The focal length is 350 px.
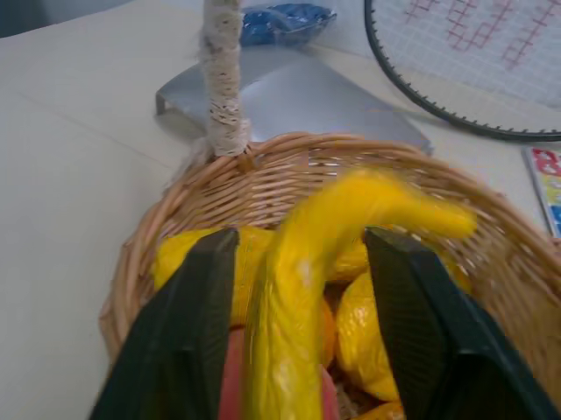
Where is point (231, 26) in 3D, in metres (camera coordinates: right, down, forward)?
(-0.018, -0.076, 0.142)

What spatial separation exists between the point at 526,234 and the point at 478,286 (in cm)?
4.1

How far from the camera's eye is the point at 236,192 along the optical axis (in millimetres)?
209

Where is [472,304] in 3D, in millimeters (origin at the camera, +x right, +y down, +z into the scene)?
(38, 18, 66)

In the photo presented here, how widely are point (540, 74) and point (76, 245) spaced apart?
1.934 ft

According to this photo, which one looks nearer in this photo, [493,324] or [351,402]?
[493,324]

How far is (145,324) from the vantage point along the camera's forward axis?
64 mm

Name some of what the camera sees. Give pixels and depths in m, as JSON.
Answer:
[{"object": "banana", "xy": [307, 280], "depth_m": 0.101}]

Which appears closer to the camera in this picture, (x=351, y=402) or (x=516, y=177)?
(x=351, y=402)

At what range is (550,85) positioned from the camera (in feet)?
1.532

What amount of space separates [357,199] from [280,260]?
0.035 meters

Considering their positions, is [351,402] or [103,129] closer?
[351,402]

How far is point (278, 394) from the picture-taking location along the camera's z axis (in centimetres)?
8.4

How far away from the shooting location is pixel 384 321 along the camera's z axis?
3.51 inches

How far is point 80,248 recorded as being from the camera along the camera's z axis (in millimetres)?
254

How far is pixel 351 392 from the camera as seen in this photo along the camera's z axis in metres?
0.181

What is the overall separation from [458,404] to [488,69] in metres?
0.554

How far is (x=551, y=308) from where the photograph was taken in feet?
0.576
